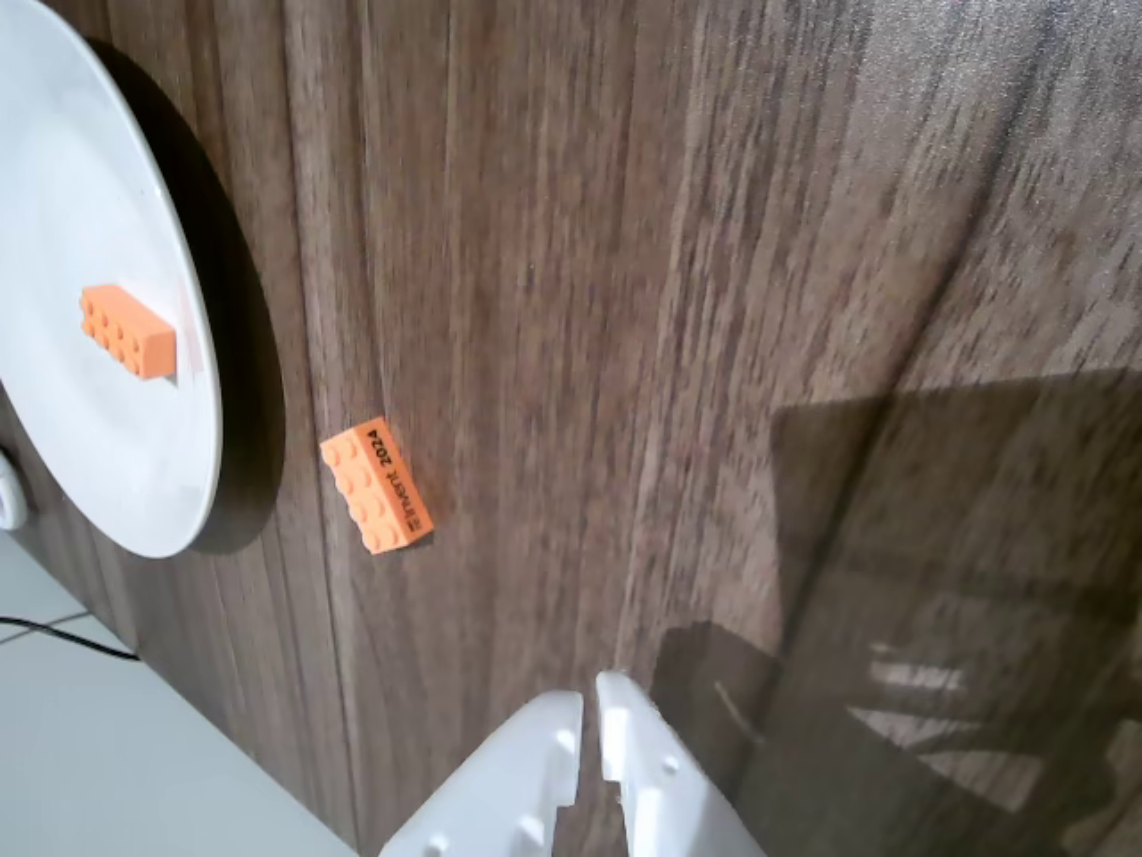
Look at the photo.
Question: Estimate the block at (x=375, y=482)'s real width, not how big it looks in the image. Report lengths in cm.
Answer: 2 centimeters

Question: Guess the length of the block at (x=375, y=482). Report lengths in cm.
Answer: 3 centimeters

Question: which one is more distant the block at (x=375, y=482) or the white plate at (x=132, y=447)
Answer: the white plate

